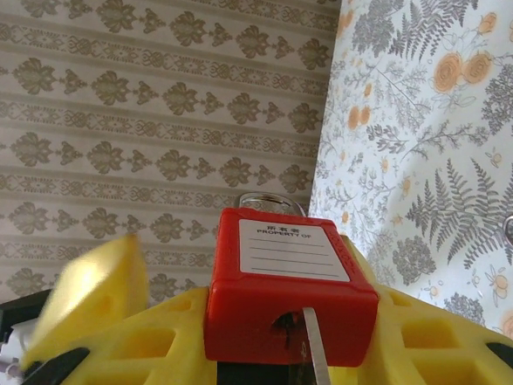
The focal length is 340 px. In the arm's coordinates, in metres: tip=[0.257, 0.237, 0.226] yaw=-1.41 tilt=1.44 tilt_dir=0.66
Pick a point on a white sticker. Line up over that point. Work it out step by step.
White sticker: pixel (274, 248)
Where the gripper would land: (286, 306)
Gap right in the picture ≈ 0.012 m, ignoring height (the point only appears left of the landing spot because of the viewpoint)
Gap up in the picture ≈ 0.011 m
Picture right, in the arm's axes = (cos(yaw), sin(yaw)) = (cos(-1.41), sin(-1.41)) = (0.160, -0.987)
Picture up, in the arm's axes = (-sin(yaw), cos(yaw)) = (0.987, 0.160)
Move = gap right * picture right + gap up * picture up = 0.012 * (0.160, -0.987) + 0.011 * (0.987, 0.160) = (0.013, -0.010) m
Goal = tip + move = (0.257, 0.237) + (0.013, -0.010) = (0.270, 0.227) m
Distance to move = sqrt(0.013^2 + (-0.010)^2) = 0.016 m
Lined up to begin with (within 0.02 m)? 0.016 < 0.02, so yes
